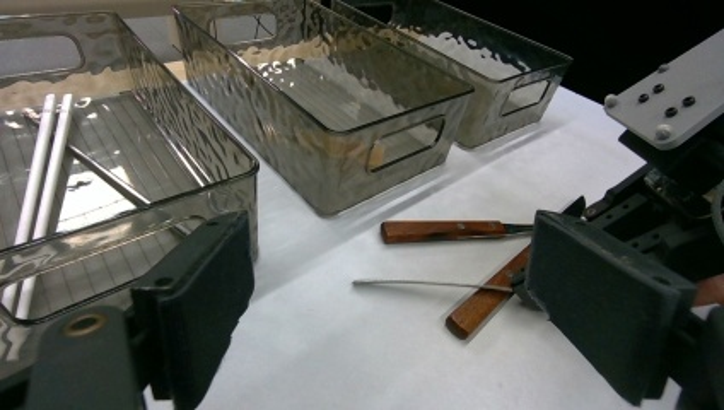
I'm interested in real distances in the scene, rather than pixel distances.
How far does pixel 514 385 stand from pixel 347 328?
99 mm

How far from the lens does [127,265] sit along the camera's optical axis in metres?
0.23

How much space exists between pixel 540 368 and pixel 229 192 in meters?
0.20

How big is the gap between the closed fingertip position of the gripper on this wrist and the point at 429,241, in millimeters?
173

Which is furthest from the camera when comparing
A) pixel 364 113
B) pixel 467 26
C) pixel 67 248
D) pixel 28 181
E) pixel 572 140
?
pixel 467 26

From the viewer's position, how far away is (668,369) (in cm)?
6.4

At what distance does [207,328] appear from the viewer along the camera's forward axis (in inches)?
2.95

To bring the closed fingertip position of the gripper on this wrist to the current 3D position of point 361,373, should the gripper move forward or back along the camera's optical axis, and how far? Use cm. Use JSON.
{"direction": "forward", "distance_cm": 8.7}

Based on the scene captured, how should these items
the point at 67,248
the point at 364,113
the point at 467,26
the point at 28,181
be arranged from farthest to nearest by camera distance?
the point at 467,26, the point at 364,113, the point at 28,181, the point at 67,248

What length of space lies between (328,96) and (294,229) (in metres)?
0.21

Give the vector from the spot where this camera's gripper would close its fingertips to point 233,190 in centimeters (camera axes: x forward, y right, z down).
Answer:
(7.5, -7.5, -1.5)

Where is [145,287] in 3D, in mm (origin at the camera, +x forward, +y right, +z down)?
(65, -38, 15)

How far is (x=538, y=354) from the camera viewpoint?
223 millimetres

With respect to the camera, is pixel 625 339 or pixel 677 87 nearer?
pixel 625 339

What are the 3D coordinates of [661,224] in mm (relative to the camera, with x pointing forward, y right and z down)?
(205, 168, 11)

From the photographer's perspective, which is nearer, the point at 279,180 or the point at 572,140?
the point at 279,180

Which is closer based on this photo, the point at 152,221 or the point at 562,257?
the point at 562,257

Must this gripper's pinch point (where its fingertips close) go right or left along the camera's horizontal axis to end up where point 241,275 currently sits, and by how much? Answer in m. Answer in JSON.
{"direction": "left", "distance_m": 0.040}

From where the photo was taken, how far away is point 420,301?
0.24m

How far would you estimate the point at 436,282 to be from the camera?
0.25 meters

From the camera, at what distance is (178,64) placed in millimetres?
442

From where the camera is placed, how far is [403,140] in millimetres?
363

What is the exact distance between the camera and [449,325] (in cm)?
22.9

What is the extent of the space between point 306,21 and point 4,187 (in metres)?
0.34

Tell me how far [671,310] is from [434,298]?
18.9 cm

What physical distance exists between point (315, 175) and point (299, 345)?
0.12m

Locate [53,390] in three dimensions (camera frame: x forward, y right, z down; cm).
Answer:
(4.9, -4.1, 2.5)
